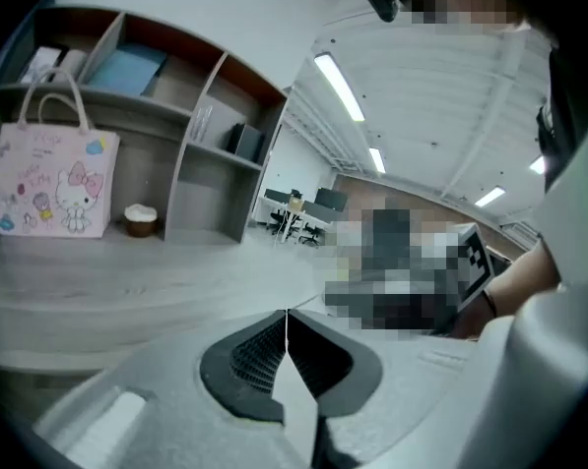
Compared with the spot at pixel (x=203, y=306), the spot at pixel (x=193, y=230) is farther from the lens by 26.6 centimetres.
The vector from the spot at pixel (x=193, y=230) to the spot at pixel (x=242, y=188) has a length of 24.2 centimetres.
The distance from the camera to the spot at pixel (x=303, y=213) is 272.3 centimetres.
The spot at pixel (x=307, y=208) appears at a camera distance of 275.8 centimetres.
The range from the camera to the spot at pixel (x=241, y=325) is 21.0 centimetres.
